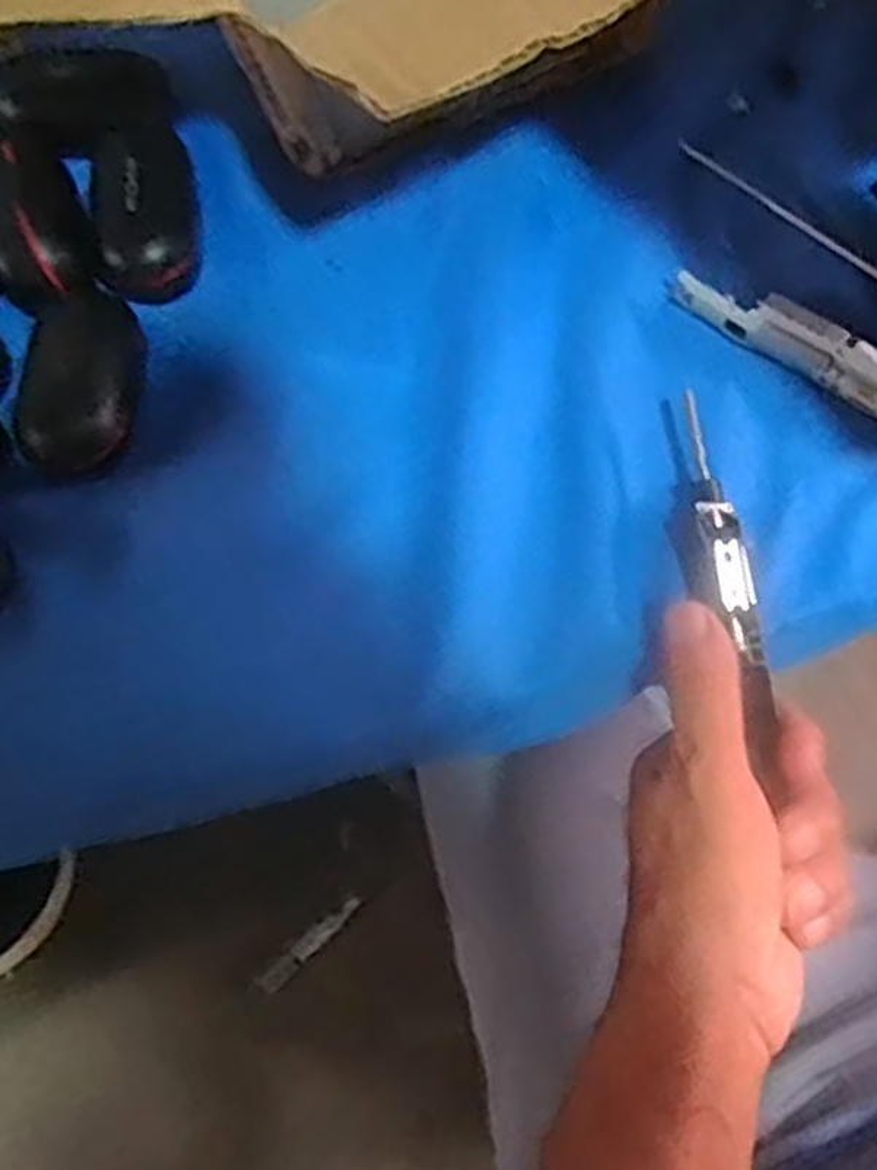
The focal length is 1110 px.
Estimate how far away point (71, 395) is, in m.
0.368
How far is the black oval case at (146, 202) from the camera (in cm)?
40.7
